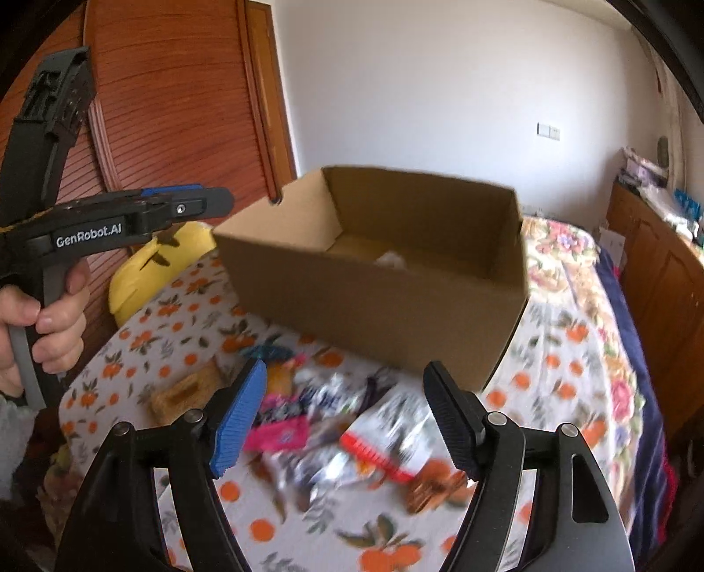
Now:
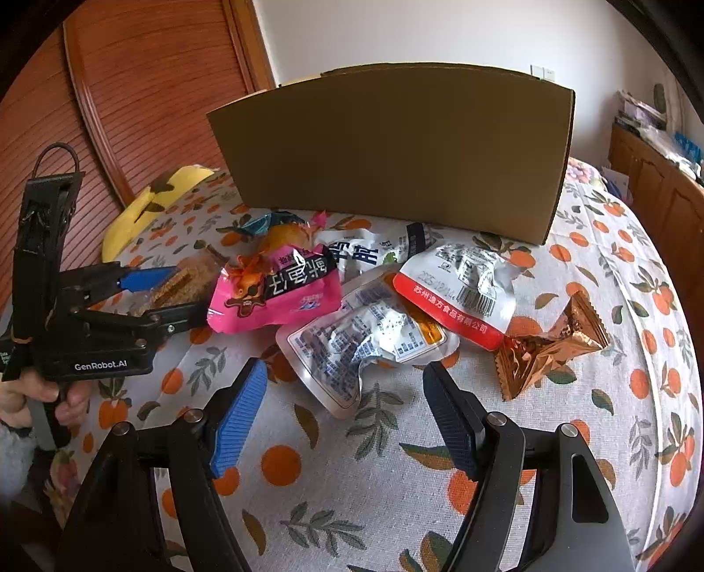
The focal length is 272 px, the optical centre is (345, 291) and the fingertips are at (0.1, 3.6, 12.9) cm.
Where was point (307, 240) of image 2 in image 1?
[288, 384]
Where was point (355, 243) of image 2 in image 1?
[324, 390]
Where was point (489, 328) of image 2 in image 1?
[404, 470]
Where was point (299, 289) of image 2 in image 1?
[280, 423]
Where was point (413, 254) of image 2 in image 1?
[364, 409]
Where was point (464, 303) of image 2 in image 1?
[390, 453]
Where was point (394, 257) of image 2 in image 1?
[349, 407]
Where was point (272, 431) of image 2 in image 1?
[258, 509]
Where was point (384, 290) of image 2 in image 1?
[337, 436]
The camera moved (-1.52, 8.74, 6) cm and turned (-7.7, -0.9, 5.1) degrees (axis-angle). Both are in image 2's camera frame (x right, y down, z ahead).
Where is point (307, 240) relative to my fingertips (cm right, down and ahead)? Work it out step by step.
Match in image 1: (288, 384)
Lens distortion: too large to triangulate
Estimated depth ≈ 17.2 cm
Right of the camera = (x − centre x) × depth ÷ focal length = (307 − 345) × 17.2 ÷ 272 = -2.4 cm
Down from the camera = (y − centre y) × depth ÷ focal length = (240 − 291) × 17.2 ÷ 272 = -3.2 cm
From the fingertips = (right, down, depth) − fingertips = (-2.4, -3.2, 17.2) − (0.1, 3.6, 12.9) = (-2.5, -6.8, 4.3) cm
If I closed now, would that point be between the fingertips? no
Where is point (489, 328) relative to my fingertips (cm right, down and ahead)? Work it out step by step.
Match in image 1: (404, 470)
Lens distortion: too large to triangulate
Estimated depth ≈ 12.3 cm
Right of the camera ≈ 7.3 cm
Down from the camera ≈ 1.9 cm
From the fingertips = (right, down, depth) − fingertips = (7.3, 1.9, 12.3) − (0.1, 3.6, 12.9) = (7.2, -1.7, -0.6) cm
If I closed now, would that point be between the fingertips? no
